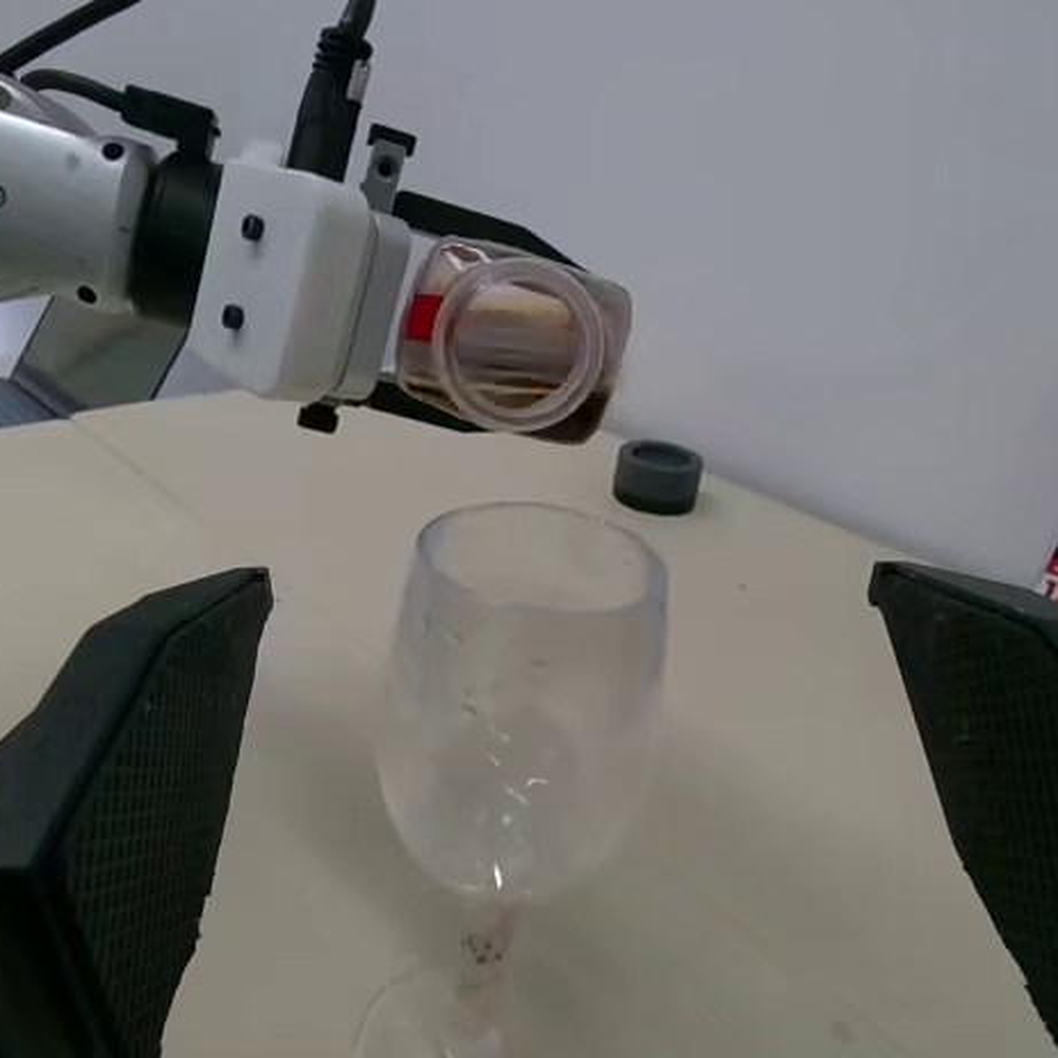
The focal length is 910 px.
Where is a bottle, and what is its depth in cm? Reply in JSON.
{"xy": [511, 338], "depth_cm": 19.9}
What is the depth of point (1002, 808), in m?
0.078
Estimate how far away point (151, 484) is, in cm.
61.7
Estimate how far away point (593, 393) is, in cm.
20.5
